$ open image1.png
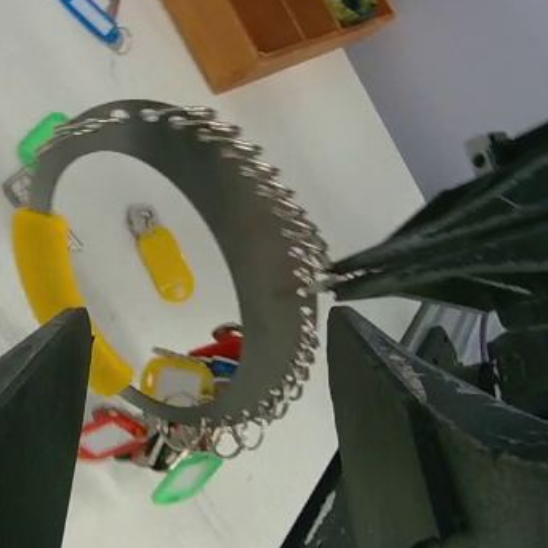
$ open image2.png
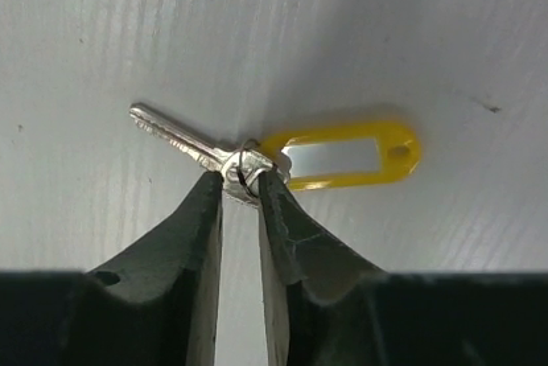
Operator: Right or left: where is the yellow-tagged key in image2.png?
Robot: right
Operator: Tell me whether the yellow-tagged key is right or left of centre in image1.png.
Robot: left
